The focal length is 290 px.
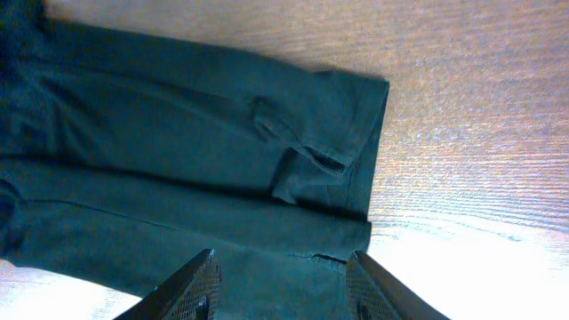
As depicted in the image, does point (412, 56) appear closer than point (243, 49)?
Yes

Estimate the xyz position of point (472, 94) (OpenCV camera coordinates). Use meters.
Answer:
(0.163, -0.055, 0.244)

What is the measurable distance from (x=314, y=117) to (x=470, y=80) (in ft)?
0.448

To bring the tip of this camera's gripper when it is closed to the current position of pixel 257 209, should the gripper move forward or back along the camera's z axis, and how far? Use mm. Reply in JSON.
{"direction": "forward", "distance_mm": 186}

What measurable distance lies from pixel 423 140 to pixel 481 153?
47 mm

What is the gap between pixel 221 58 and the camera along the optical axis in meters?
0.290

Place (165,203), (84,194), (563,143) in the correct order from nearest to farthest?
(563,143)
(165,203)
(84,194)

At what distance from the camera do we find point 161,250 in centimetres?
31.0

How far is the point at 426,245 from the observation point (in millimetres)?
251

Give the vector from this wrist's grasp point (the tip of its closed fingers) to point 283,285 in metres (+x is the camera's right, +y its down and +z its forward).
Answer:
(0.001, 0.089, 0.185)

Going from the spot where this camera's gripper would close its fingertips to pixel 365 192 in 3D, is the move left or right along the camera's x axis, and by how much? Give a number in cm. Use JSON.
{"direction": "right", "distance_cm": 7.7}

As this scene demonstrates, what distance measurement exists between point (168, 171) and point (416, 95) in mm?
256

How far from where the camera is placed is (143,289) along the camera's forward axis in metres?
0.315

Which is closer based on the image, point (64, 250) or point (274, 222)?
point (274, 222)

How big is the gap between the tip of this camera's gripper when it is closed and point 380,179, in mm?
189

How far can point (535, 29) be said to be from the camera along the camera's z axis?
0.768ft

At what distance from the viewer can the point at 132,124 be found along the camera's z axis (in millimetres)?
319

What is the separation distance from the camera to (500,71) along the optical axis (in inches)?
9.42

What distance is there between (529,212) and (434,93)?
0.123 metres

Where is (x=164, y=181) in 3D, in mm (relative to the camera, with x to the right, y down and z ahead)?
(-125, 25, 308)

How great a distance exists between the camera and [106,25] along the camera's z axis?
328 mm

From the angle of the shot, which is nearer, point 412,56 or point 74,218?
point 412,56

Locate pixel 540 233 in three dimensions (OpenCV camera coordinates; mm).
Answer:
(211, 61, 232)

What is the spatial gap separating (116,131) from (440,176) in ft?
1.099

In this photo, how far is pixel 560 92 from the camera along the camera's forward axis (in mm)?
230

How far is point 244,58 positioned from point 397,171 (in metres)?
0.181

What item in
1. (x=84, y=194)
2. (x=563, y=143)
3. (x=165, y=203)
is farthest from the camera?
(x=84, y=194)
